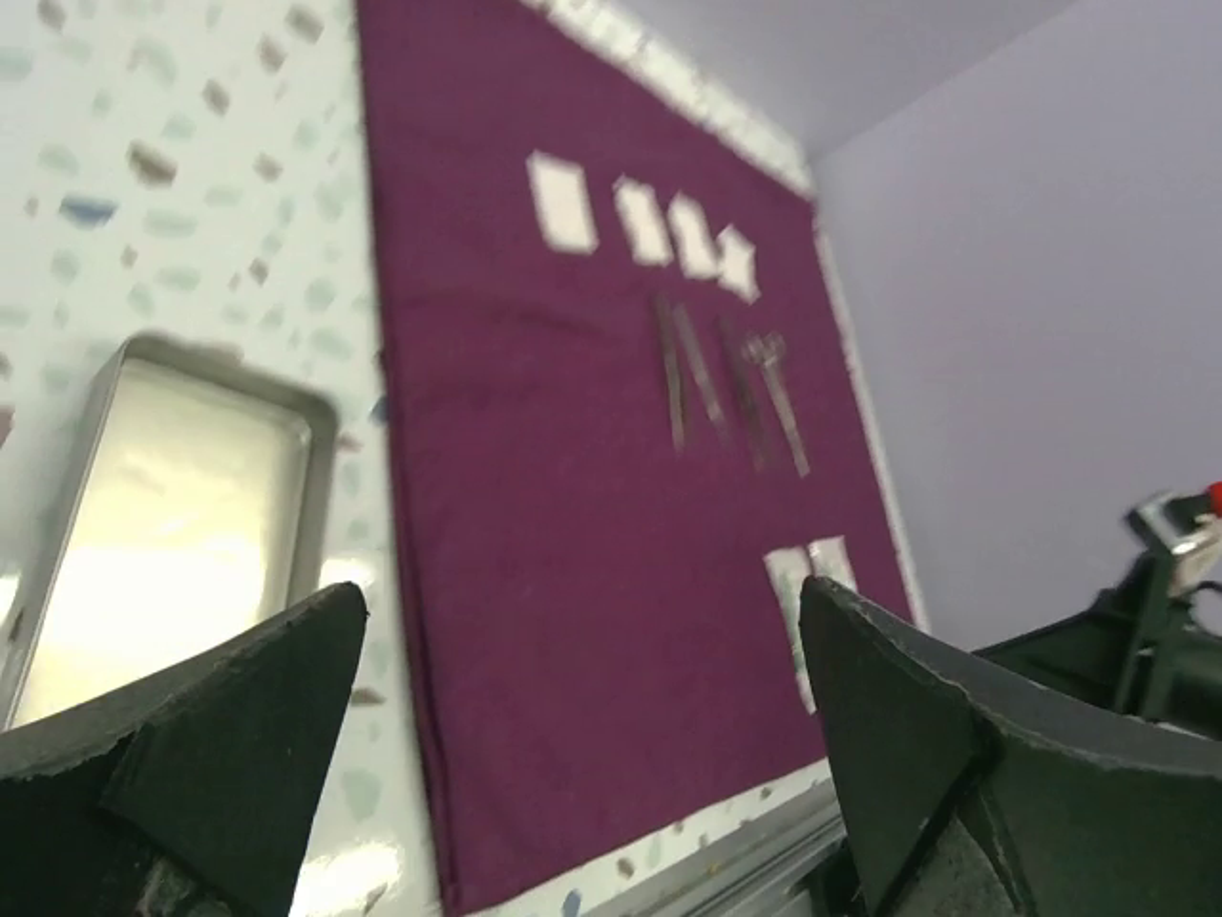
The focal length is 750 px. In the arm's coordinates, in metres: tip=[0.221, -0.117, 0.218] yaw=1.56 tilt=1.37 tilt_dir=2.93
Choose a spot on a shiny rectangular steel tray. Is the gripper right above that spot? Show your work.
Shiny rectangular steel tray: pixel (184, 535)
Going straight down, the gripper lands at: (205, 693)
Gap right in the image ≈ -0.021 m
Gap up in the image ≈ 0.059 m
Image right, in the arm's axes = (cos(yaw), sin(yaw)) = (cos(1.56), sin(1.56)) = (0.011, 1.000)
Image up, in the arm's axes = (-sin(yaw), cos(yaw)) = (-1.000, 0.011)
Move = gap right × image right + gap up × image up = -0.021 × (0.011, 1.000) + 0.059 × (-1.000, 0.011) = (-0.059, -0.020) m
New position = tip + move = (0.221, -0.117) + (-0.059, -0.020) = (0.162, -0.137) m
Length of the move = √((-0.059)² + (-0.020)²) = 0.062 m
Lined up (within 0.02 m)? 0.062 ≥ 0.02, so no
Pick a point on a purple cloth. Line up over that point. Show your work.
Purple cloth: pixel (604, 688)
Going straight down, the gripper lands at: (205, 693)
Gap right in the image ≈ 0.213 m
Gap up in the image ≈ 0.026 m
Image right, in the arm's axes = (cos(yaw), sin(yaw)) = (cos(1.56), sin(1.56)) = (0.011, 1.000)
Image up, in the arm's axes = (-sin(yaw), cos(yaw)) = (-1.000, 0.011)
Move = gap right × image right + gap up × image up = 0.213 × (0.011, 1.000) + 0.026 × (-1.000, 0.011) = (-0.024, 0.213) m
New position = tip + move = (0.221, -0.117) + (-0.024, 0.213) = (0.197, 0.096) m
Length of the move = √((-0.024)² + 0.213²) = 0.214 m
Lined up before moving (within 0.02 m)? 0.214 ≥ 0.02, so no
